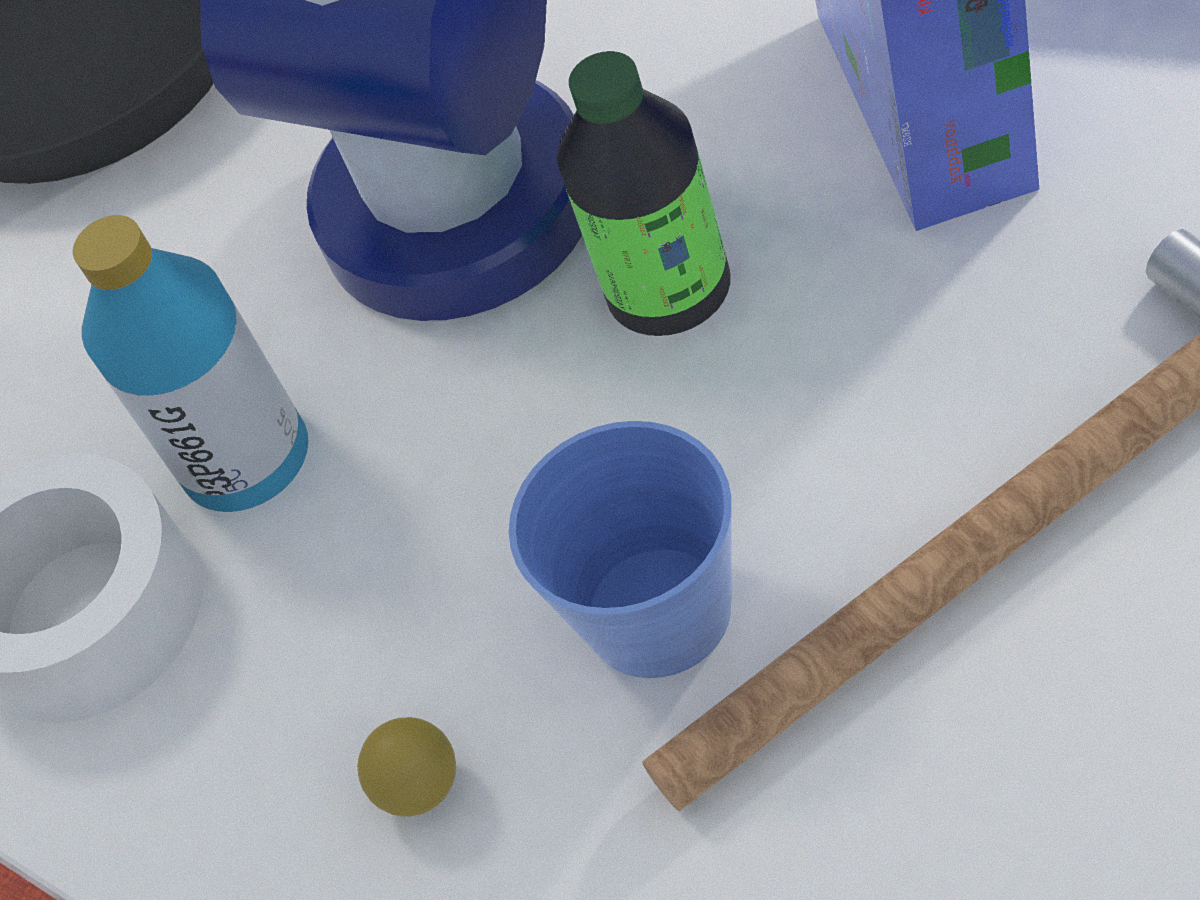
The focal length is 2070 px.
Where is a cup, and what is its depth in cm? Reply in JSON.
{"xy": [630, 544], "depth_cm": 90.2}
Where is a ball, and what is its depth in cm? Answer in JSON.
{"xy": [406, 766], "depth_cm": 83.4}
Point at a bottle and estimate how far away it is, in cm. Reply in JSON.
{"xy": [641, 200], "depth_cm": 89.9}
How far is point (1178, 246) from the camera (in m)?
0.907
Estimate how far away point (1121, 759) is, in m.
0.808
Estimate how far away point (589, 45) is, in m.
1.098
